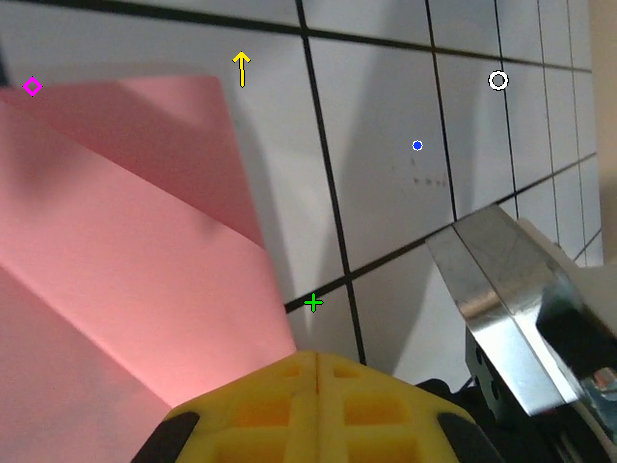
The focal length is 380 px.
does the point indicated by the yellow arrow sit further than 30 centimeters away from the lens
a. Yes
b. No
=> b
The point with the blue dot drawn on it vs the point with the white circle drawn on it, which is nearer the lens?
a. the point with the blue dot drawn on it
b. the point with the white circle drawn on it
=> a
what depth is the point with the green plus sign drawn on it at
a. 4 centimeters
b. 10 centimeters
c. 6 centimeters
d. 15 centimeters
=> d
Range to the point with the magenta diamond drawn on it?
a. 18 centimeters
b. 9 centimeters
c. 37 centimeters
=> b
